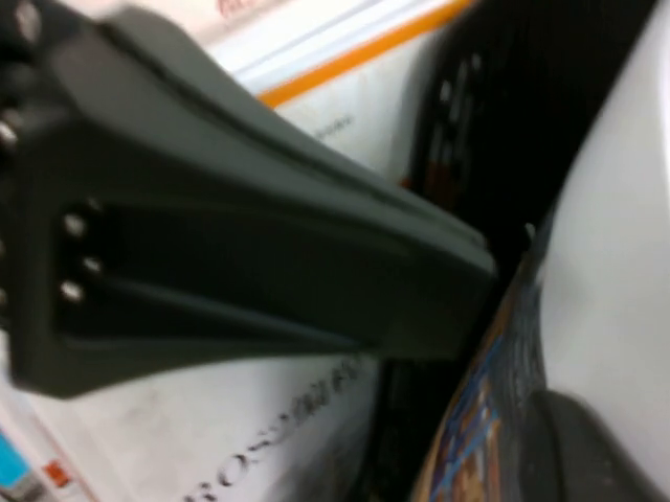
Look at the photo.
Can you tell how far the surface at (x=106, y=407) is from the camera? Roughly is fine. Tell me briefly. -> 0.20 m.
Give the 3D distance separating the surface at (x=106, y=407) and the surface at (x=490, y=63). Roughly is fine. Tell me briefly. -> Estimated: 0.19 m.
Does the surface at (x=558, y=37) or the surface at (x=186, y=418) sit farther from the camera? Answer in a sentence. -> The surface at (x=558, y=37) is the farther one.
